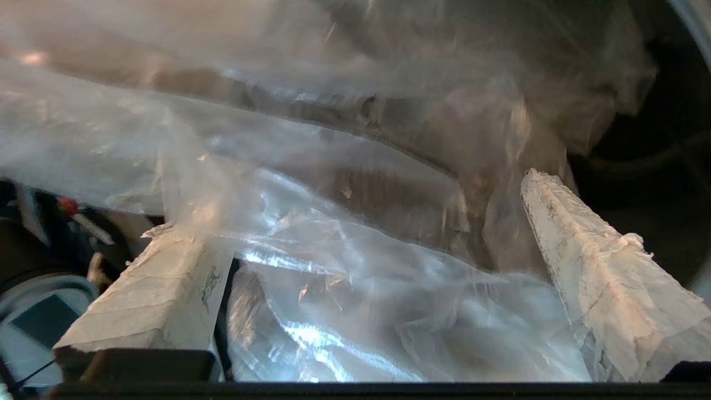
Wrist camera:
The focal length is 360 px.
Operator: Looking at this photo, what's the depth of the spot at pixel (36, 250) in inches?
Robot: approx. 18.4 inches
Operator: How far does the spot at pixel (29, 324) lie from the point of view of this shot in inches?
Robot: approx. 16.3 inches
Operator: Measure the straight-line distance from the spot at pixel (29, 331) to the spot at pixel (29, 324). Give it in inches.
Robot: approx. 0.3 inches
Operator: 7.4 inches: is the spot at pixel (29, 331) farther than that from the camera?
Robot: yes
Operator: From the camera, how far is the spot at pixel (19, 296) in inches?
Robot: approx. 16.0 inches
